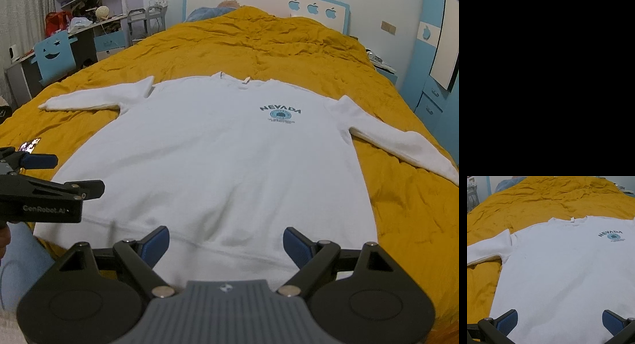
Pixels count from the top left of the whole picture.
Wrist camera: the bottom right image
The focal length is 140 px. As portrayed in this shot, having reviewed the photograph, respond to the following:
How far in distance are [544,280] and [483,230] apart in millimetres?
550

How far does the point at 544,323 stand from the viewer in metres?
0.202

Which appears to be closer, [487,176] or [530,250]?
[530,250]

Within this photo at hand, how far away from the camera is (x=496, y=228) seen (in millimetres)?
664

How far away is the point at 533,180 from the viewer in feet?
4.824

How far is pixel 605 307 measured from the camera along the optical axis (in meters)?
0.209

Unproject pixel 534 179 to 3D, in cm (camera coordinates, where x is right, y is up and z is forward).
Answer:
(-20.7, 94.6, 147.6)

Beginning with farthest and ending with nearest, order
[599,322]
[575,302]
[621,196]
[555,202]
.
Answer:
1. [621,196]
2. [555,202]
3. [575,302]
4. [599,322]

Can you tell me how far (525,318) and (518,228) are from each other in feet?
1.653

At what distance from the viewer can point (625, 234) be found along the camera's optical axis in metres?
0.486

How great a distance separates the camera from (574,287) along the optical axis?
0.256 metres

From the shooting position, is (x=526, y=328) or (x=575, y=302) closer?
(x=526, y=328)

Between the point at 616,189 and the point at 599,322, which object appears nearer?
the point at 599,322

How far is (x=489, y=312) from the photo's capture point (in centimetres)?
24.6

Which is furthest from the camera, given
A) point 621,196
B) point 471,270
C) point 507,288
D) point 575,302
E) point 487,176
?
point 487,176

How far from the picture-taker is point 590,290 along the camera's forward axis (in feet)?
0.807

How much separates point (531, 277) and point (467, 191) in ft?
6.234

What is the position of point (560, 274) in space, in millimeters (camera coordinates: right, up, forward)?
(19, -30, 300)

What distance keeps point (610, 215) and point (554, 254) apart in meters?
0.456

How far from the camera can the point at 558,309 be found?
0.223 meters

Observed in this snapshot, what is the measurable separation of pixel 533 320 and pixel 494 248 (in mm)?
331

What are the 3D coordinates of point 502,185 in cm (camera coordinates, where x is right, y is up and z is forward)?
(-58.0, 89.3, 145.4)

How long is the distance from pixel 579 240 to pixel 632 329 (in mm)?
399
